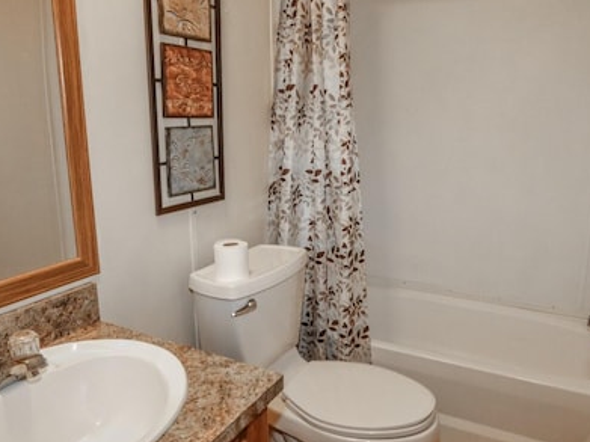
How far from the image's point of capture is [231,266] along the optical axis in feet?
4.65

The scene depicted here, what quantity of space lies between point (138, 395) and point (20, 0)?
897 mm

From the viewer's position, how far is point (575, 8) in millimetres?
1918

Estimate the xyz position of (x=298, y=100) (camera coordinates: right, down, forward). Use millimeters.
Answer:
(16, -489, 1848)

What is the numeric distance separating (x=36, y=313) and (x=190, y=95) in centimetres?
77

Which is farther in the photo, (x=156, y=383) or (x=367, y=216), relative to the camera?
(x=367, y=216)

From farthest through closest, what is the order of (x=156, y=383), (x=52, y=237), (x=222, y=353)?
(x=222, y=353)
(x=52, y=237)
(x=156, y=383)

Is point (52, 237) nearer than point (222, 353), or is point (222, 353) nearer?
point (52, 237)

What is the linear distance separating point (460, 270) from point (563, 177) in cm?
68

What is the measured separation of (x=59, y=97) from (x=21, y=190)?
24 cm

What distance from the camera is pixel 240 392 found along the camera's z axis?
0.92 meters

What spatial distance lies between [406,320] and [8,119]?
2.08 metres

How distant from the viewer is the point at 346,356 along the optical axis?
1.94 m

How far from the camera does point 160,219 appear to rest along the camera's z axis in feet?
4.74

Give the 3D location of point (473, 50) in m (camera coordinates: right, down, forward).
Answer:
(0.86, -0.82, 2.15)

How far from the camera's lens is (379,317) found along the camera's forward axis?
2.57 meters

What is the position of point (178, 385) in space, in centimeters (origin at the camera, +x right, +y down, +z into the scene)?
(-22, 32, 91)

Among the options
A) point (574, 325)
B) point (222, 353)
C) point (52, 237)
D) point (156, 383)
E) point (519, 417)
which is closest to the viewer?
point (156, 383)

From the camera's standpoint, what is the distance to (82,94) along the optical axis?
1.17 meters

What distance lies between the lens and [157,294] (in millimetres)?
1463

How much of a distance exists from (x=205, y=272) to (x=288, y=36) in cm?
100

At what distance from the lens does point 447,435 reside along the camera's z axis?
1.94 meters

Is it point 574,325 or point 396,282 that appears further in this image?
point 396,282
